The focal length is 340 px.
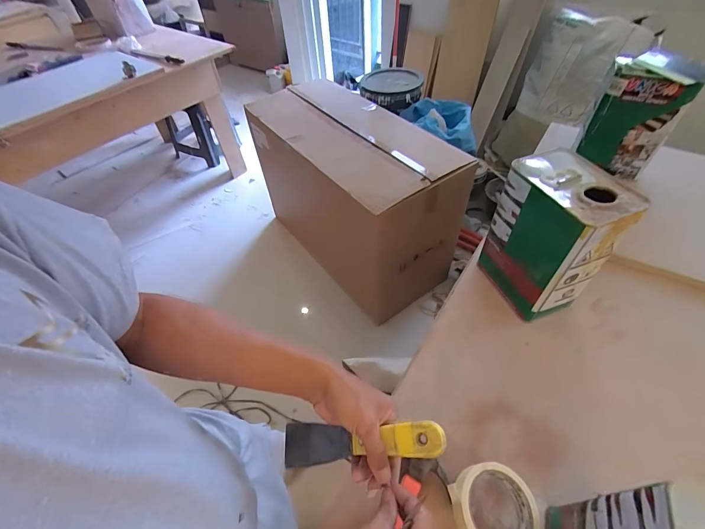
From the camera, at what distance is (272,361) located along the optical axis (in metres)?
0.38

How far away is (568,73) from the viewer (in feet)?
4.82

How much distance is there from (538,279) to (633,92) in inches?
18.86

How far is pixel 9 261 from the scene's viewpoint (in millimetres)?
196

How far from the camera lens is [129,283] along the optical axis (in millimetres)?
331

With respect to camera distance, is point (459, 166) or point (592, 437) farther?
point (459, 166)

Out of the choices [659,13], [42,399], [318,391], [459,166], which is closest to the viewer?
[42,399]

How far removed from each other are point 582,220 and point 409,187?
0.72m

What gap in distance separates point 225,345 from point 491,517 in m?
0.39

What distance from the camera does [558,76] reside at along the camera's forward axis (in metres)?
1.48

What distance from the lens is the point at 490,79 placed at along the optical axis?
5.715 feet

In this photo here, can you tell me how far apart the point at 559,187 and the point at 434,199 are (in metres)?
0.65

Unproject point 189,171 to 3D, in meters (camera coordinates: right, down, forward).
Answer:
(-1.079, -0.614, 2.237)

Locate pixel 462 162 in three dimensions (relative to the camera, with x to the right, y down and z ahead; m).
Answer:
(0.361, -0.336, 1.119)

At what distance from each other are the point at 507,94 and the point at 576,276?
1.59 metres

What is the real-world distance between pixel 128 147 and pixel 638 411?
293.1 centimetres

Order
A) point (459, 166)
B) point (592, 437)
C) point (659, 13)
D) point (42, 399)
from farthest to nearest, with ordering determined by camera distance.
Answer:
point (659, 13) > point (459, 166) > point (592, 437) > point (42, 399)

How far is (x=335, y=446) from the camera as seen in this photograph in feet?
1.30

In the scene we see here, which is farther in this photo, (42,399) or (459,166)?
(459,166)

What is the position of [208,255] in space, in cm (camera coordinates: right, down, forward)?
(-81.4, -5.2, 190.9)

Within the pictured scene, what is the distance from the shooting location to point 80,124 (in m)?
1.34

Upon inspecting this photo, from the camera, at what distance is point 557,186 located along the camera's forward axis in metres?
0.47

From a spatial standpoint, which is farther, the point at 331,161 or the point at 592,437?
the point at 331,161
